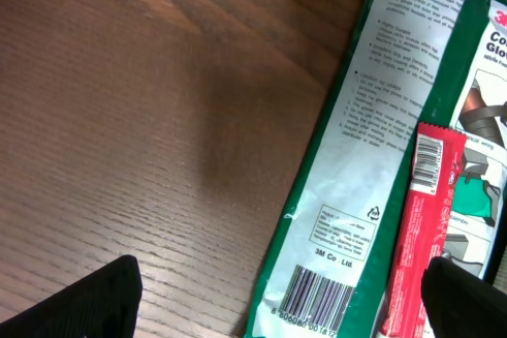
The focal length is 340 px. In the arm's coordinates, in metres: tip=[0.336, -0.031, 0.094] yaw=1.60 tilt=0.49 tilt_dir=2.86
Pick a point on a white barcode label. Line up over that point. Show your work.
White barcode label: pixel (429, 145)
Spot straight below the gripper: (249, 214)
Error right in the picture ≈ 0.102 m
Error up in the picture ≈ 0.042 m
Picture right, in the arm's axes = (cos(yaw), sin(yaw)) = (cos(1.60), sin(1.60)) = (-0.029, 1.000)
Picture up, in the arm's axes = (-sin(yaw), cos(yaw)) = (-1.000, -0.029)
Move = error right · picture right + error up · picture up = 0.102 · (-0.029, 1.000) + 0.042 · (-1.000, -0.029) = (-0.045, 0.101) m
Goal = tip + move = (0.336, -0.031) + (-0.045, 0.101) = (0.291, 0.070) m
Distance to move = √((-0.045)² + 0.101²) = 0.111 m
Already lined up (within 0.02 m)? 0.111 ≥ 0.02, so no
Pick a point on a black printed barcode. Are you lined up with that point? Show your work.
Black printed barcode: pixel (316, 299)
Spot straight below the gripper: (249, 214)
Error right in the picture ≈ 0.038 m
Error up in the picture ≈ -0.047 m
Picture right, in the arm's axes = (cos(yaw), sin(yaw)) = (cos(1.60), sin(1.60)) = (-0.029, 1.000)
Picture up, in the arm's axes = (-sin(yaw), cos(yaw)) = (-1.000, -0.029)
Move = error right · picture right + error up · picture up = 0.038 · (-0.029, 1.000) + (-0.047) · (-1.000, -0.029) = (0.046, 0.039) m
Goal = tip + move = (0.336, -0.031) + (0.046, 0.039) = (0.382, 0.008) m
Distance to move = √(0.046² + 0.039²) = 0.060 m
Lined up (within 0.02 m)? 0.060 ≥ 0.02, so no
